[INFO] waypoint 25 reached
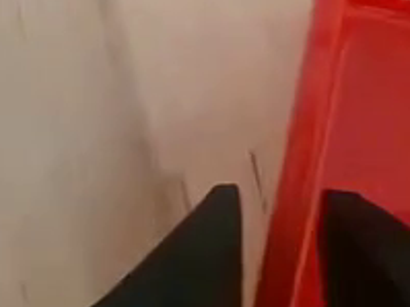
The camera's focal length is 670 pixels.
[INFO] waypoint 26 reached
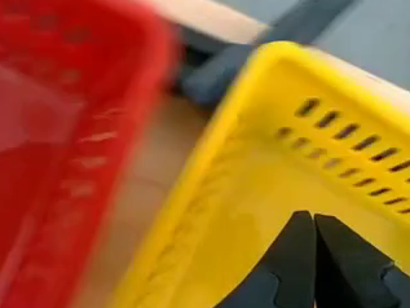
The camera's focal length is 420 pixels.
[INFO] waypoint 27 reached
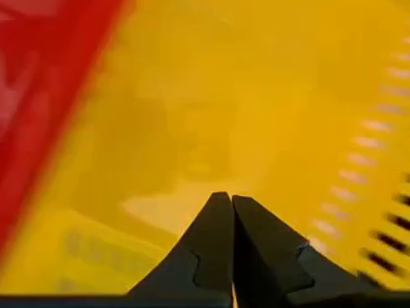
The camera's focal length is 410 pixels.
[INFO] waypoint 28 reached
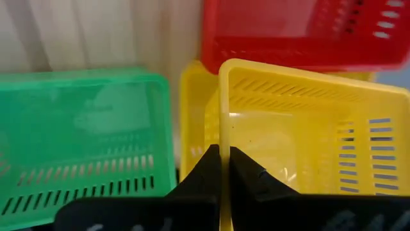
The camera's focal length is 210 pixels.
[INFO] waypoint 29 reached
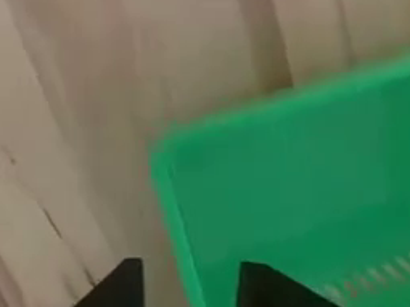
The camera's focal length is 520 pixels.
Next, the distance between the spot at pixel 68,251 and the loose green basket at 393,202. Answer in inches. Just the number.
5.9
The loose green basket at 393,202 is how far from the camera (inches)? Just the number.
9.9
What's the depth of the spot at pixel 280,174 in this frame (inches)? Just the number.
8.9
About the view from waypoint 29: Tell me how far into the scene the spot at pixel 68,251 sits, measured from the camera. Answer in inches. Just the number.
8.2
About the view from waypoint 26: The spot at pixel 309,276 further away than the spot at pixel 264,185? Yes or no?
No
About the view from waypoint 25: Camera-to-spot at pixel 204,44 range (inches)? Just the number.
5.9
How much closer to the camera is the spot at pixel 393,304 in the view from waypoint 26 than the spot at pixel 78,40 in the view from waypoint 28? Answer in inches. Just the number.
4.2
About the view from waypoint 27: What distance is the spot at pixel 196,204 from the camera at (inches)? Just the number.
6.6
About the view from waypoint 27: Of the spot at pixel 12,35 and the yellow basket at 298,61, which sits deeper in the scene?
yellow basket at 298,61
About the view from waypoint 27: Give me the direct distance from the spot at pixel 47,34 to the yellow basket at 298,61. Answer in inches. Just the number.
3.8
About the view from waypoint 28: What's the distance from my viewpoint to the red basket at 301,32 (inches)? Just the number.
8.0
